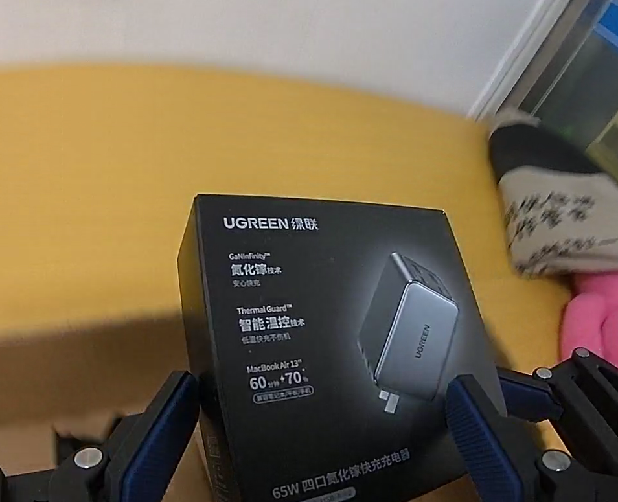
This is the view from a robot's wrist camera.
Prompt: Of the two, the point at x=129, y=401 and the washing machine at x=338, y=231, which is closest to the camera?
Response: There isn't a washing machine in this view.

Prompt: If I'm looking through this camera, how far away is the black UGREEN charger box at x=319, y=359? Round it.
Response: 10cm.

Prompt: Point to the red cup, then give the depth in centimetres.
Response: There isn't a red cup in this view.

